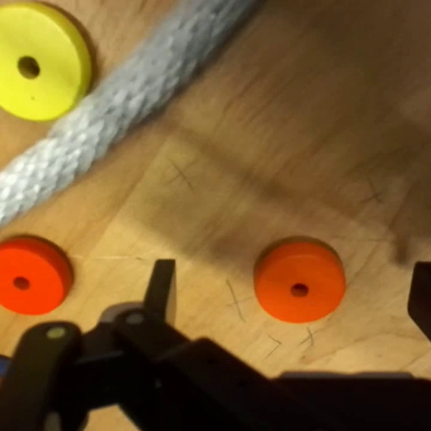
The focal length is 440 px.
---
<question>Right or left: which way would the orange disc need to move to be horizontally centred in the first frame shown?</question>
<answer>left</answer>
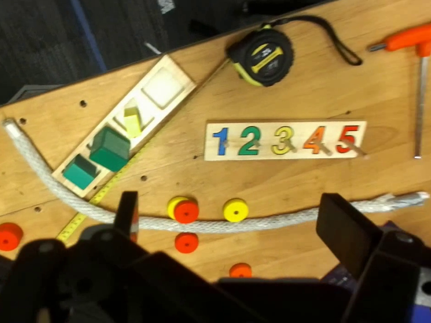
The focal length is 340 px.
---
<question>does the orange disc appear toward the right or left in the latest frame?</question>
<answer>left</answer>
